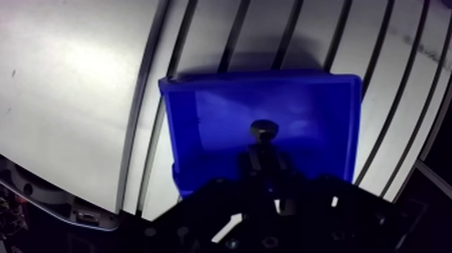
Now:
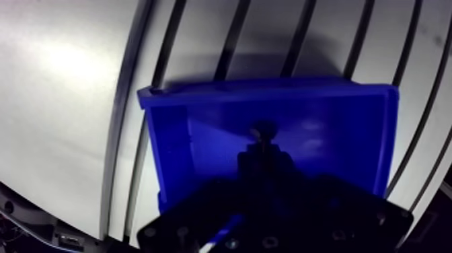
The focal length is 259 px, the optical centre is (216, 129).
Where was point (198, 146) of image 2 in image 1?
[204, 126]
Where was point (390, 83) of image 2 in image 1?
[362, 74]
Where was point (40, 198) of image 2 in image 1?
[60, 179]
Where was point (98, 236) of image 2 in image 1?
[114, 210]
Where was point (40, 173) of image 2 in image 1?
[62, 155]
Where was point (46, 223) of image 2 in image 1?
[63, 202]
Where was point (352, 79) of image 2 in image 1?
[331, 71]
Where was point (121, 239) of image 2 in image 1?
[134, 213]
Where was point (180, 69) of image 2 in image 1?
[191, 62]
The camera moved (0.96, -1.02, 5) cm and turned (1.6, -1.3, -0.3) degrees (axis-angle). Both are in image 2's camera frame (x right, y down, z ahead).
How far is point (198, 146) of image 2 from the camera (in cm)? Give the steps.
Match in image 1: (204, 126)
Lens distortion: small
Without the rotation = (204, 126) rotated by (-1.6, 1.3, 0.3) degrees = (210, 133)
Disparity in y = 133 - 146 = -13 px
Pixels from centre = 133 - 129 = 4 px
Depth = (focal length × move down - pixels from centre × move ahead) / disparity = (259 × (-1.02) - 4 × 5) / (-13) = (-264.18 - 20) / (-13) = -284.18 / (-13) = 21.9 cm
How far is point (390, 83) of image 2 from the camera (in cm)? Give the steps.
Match in image 1: (362, 74)
Lens distortion: too large to triangulate
Estimated depth ≈ 18.8 cm
